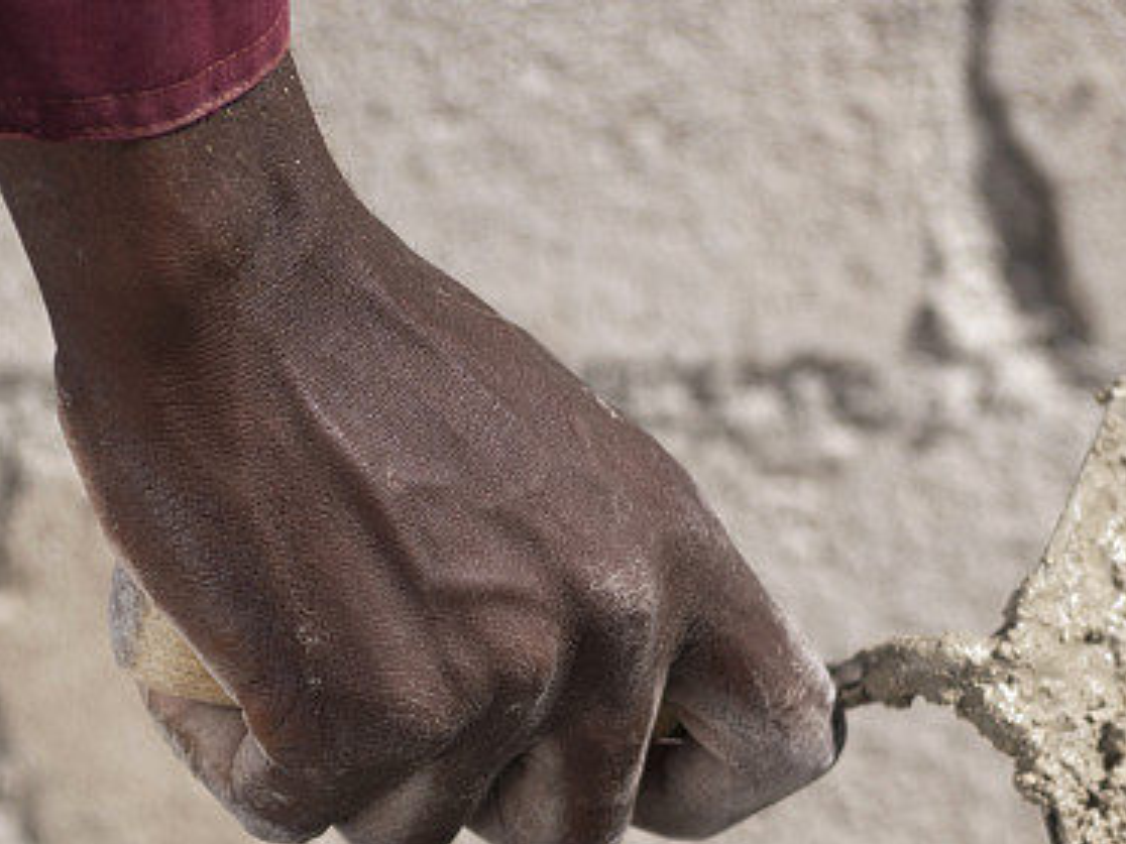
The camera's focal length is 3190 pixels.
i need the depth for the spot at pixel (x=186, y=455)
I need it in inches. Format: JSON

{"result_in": 19.1}

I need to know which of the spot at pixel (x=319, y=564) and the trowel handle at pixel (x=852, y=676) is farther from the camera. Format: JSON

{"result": "trowel handle at pixel (x=852, y=676)"}

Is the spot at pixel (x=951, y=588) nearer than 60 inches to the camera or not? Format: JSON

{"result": true}

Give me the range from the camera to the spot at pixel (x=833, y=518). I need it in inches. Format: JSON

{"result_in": 31.6}

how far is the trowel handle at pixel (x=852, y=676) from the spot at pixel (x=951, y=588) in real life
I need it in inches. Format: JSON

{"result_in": 9.7}

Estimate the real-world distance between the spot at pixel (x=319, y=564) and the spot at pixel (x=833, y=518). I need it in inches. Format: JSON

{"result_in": 12.9}

